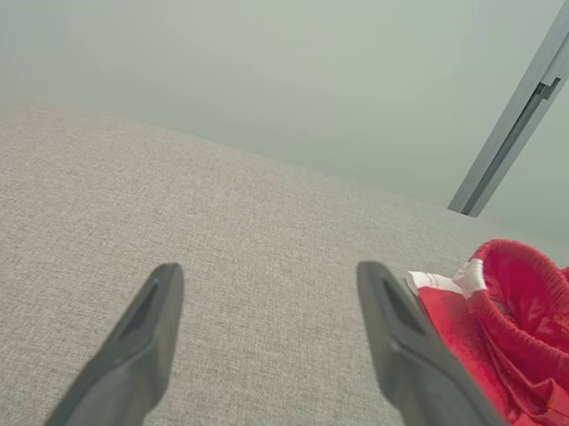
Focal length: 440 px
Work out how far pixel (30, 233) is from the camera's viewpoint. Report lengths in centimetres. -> 25.8
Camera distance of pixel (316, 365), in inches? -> 9.0
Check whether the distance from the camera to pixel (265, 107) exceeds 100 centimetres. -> No
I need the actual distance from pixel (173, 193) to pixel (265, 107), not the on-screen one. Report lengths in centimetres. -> 40.0
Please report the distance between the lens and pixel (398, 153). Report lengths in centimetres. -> 73.4
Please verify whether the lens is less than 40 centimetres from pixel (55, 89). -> No
